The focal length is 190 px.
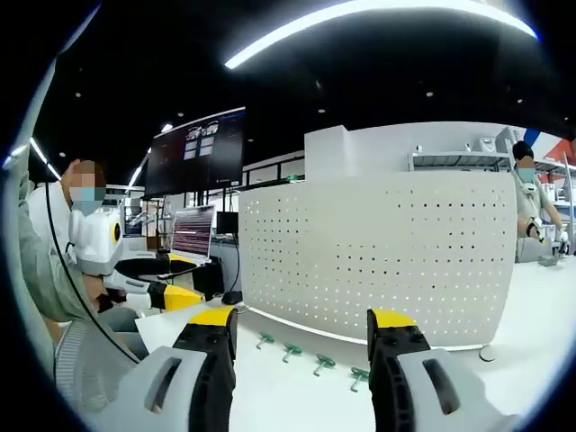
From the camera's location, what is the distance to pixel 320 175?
9.612 ft

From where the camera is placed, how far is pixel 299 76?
192.7 cm

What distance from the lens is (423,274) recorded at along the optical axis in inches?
11.56

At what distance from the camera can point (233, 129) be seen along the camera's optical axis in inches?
26.91

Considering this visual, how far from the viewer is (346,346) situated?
348mm

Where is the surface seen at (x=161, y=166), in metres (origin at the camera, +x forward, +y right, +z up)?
(0.744, -0.677, 0.272)

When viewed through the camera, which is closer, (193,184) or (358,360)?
(358,360)

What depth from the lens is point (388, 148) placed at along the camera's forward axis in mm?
2502

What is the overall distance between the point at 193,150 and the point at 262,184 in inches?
154.34

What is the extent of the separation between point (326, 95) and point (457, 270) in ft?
8.978

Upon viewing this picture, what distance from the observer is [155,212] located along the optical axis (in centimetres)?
344.8

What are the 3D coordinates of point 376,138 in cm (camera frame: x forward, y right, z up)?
(260.5, 123.5, 130.5)

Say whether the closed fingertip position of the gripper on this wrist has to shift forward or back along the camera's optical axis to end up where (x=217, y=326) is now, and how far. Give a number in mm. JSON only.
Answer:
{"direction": "back", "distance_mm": 48}

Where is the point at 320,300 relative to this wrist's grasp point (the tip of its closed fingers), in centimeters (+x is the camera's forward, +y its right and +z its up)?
(28.5, 4.2, -12.6)

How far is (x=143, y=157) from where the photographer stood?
124.21 inches

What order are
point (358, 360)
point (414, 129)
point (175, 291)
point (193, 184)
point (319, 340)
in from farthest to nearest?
1. point (414, 129)
2. point (193, 184)
3. point (319, 340)
4. point (358, 360)
5. point (175, 291)

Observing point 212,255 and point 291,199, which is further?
point 212,255

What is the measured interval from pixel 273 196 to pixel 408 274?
14.35 inches

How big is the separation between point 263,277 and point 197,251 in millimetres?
415

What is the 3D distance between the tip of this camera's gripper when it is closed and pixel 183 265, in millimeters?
219

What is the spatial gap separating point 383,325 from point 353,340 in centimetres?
36.8

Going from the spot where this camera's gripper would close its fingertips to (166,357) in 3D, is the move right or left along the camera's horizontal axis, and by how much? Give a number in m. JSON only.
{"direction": "left", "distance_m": 0.061}

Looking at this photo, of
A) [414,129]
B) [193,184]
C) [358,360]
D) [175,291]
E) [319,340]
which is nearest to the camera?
[175,291]

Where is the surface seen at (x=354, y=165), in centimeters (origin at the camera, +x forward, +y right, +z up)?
(282.0, 88.7, 88.6)

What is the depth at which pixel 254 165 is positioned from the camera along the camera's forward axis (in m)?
4.636

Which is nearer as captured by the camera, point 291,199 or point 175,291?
point 175,291

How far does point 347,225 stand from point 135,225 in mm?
5031
